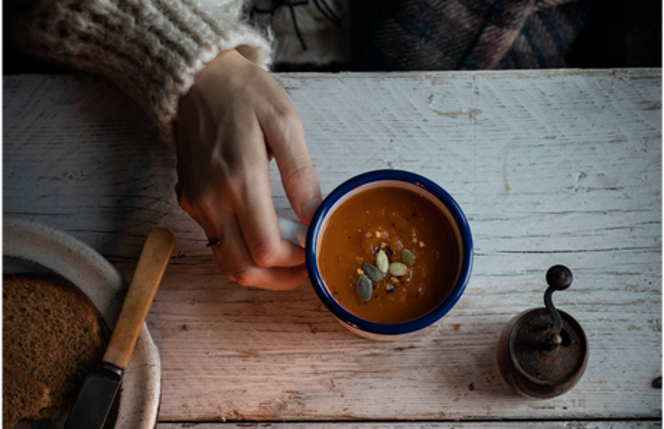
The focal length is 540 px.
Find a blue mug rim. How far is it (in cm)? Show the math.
Location: (422, 318)
Endpoints: (305, 246), (472, 259)
Size in the image = sqrt((472 - 305)^2 + (259 - 246)^2) = 168 px
Real size: about 9.3 cm
Distance = focal length * real size / size in the image = 540 * 9.3 / 168 = 29.9 cm
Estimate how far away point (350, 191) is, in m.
0.317
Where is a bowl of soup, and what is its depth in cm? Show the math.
Location: (389, 253)
Endpoints: (365, 337), (410, 172)
Size in the image = sqrt((410 - 365)^2 + (337 - 172)^2) = 171 px
Real size: about 9.9 cm
Distance = focal length * real size / size in the image = 540 * 9.9 / 171 = 31.3 cm
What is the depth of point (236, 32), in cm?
35.6
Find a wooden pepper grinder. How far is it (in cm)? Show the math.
Location: (543, 345)
Endpoints: (531, 396), (562, 266)
Size in the image = sqrt((562 - 531)^2 + (396 - 266)^2) = 134 px
Real size: about 7.9 cm
Distance = focal length * real size / size in the image = 540 * 7.9 / 134 = 31.8 cm
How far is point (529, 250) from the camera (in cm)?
37.7
